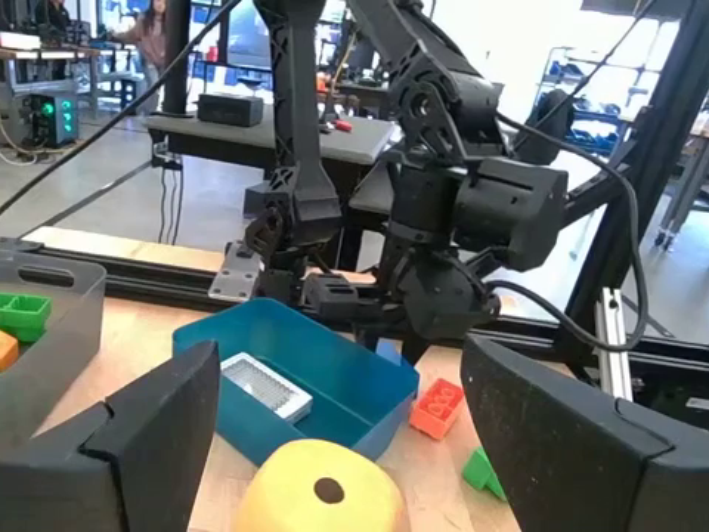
Operator: Would you say the die seen at 312,488 is less than 31 centimetres from the gripper's fingertips? Answer yes or no.
Robot: yes
